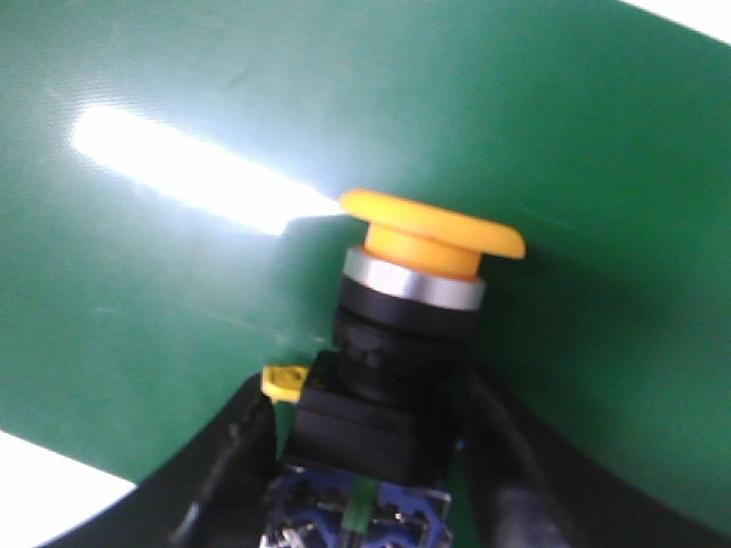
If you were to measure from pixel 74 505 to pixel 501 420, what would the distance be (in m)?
0.113

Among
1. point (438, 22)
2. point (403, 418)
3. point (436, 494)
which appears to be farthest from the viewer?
point (438, 22)

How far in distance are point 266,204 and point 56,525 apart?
0.099 m

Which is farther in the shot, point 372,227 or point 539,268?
point 539,268

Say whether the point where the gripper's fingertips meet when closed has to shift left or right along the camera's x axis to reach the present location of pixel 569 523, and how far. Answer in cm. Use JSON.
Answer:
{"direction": "right", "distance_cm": 2.1}

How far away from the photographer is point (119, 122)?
13.5 cm

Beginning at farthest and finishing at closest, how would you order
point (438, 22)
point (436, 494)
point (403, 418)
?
1. point (438, 22)
2. point (403, 418)
3. point (436, 494)

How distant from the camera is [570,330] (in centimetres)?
13.6

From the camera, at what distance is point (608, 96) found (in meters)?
0.133

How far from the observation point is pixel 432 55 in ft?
0.437

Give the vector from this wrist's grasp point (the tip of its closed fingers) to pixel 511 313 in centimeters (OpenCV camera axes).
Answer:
(3.3, -1.9, 1.9)

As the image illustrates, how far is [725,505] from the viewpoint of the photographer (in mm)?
137

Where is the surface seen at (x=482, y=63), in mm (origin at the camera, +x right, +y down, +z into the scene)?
(28, -46, 133)

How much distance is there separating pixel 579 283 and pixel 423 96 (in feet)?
0.191

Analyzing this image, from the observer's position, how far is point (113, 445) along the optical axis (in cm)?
14.0

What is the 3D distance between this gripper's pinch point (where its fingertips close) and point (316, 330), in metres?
0.029

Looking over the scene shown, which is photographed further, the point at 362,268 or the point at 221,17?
the point at 221,17

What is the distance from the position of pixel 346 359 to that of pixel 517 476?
0.036 m

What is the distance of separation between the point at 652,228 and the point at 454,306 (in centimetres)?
6.3

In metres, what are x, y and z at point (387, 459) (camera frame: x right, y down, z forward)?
(0.004, 0.035, 0.098)

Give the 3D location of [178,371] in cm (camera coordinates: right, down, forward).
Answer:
(-4.5, 2.7, 13.8)

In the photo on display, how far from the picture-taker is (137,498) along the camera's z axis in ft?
0.250

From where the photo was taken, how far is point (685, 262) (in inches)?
5.29

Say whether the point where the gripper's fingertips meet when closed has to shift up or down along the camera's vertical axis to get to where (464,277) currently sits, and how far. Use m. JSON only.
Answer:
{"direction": "up", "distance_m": 0.029}

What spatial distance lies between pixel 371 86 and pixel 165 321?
0.248ft

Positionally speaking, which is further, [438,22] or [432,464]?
[438,22]

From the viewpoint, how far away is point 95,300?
13.8cm
